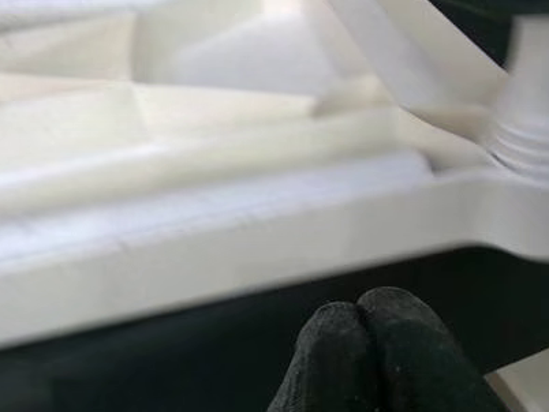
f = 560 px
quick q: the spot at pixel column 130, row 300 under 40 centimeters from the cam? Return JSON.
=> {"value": true}
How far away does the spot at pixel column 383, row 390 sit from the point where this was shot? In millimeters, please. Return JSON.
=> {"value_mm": 68}
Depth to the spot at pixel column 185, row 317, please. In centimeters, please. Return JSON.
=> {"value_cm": 18.3}
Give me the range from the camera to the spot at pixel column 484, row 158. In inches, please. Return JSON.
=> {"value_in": 6.7}
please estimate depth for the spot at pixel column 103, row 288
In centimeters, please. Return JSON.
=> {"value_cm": 17.4}
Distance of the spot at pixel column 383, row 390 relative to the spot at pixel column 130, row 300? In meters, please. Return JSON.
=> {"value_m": 0.125}
